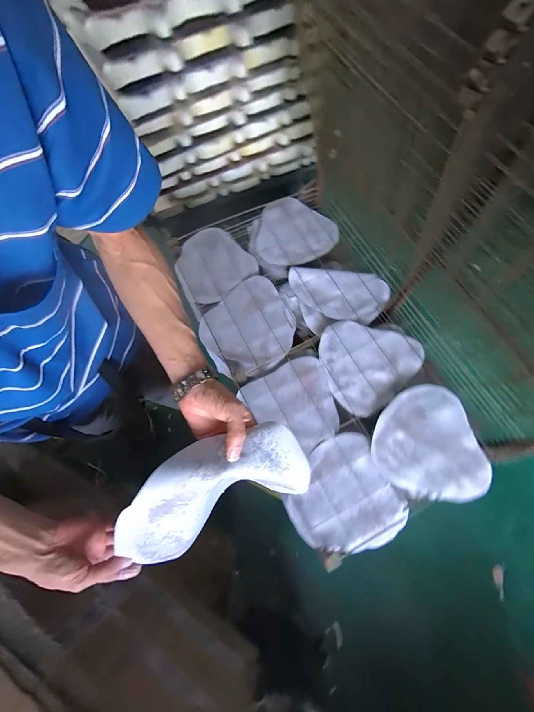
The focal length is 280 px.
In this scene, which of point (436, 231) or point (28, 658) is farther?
point (436, 231)

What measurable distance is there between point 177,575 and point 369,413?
796 mm

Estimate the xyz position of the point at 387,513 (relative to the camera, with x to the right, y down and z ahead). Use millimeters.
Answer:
(349, 457, 811)

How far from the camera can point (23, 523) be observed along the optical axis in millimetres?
347

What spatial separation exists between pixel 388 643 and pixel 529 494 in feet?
2.751

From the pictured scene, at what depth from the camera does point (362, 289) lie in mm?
1049

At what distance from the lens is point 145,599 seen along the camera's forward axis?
694mm

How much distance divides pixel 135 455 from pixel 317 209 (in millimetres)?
1276

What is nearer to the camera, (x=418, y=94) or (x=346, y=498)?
(x=418, y=94)

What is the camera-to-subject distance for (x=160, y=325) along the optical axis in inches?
14.92

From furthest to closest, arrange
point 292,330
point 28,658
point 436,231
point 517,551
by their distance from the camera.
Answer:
point 517,551 → point 292,330 → point 436,231 → point 28,658

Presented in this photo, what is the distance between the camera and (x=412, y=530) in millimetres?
1331

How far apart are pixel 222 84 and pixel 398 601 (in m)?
2.198

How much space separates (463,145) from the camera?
0.435 m

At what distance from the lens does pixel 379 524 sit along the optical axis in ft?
2.627

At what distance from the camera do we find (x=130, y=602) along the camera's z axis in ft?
2.167

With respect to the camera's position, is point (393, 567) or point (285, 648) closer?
point (285, 648)

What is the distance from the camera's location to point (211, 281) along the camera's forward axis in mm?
1080

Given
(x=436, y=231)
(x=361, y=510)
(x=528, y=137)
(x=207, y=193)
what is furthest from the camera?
(x=207, y=193)

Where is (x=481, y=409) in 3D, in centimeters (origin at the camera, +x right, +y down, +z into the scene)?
(72.0, 17.9, 94.2)

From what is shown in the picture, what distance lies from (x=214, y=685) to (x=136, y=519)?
0.547 meters

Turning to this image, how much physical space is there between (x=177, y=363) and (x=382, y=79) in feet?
2.226

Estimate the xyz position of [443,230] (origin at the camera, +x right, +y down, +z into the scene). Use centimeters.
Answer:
(39.5, -28.0, 62.7)
